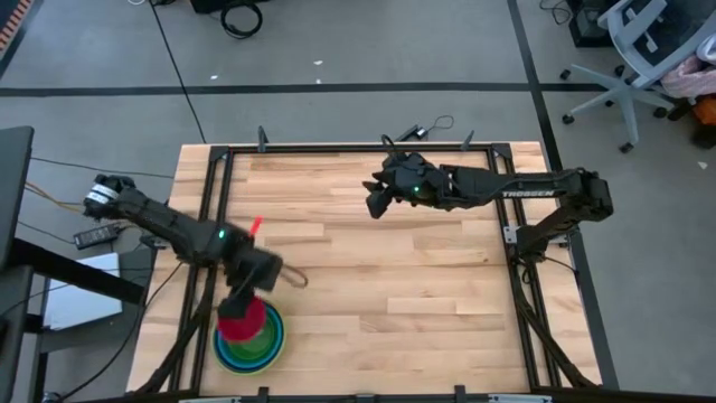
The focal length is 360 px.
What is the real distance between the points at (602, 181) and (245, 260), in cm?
72.3
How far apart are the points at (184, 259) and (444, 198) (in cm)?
66.8
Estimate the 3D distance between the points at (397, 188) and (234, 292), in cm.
43.8
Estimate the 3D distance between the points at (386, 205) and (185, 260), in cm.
53.8
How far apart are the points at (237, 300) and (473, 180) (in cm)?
55.7
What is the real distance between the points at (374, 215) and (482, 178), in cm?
23.2
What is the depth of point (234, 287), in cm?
80.6
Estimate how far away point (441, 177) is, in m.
0.681
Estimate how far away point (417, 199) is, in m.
0.742
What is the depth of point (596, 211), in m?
0.657
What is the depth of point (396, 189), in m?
0.771
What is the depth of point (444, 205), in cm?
72.5
